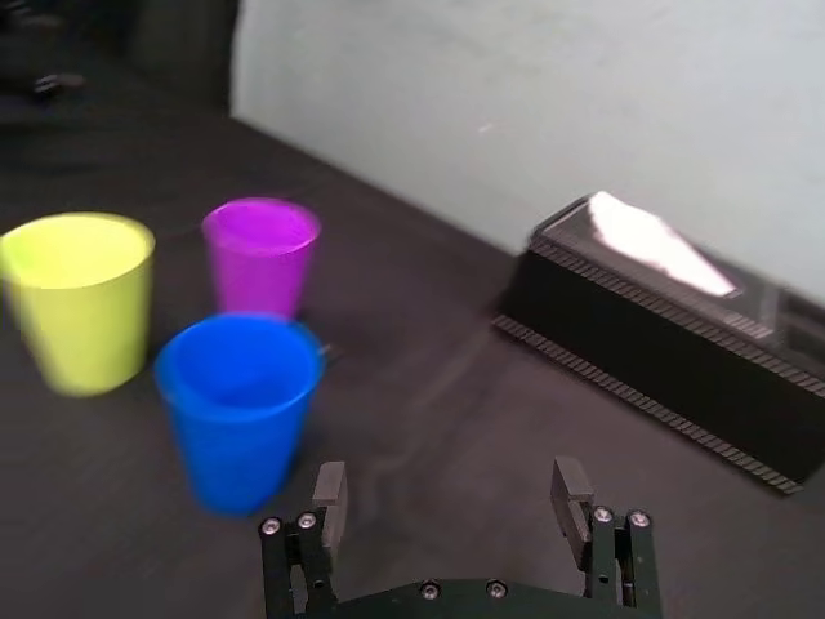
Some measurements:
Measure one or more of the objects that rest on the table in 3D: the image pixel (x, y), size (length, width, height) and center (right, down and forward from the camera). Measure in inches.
blue plastic cup: [237, 390], [2.6, 2.5, 3.2], [-3.2, 2.1, 9.5] in

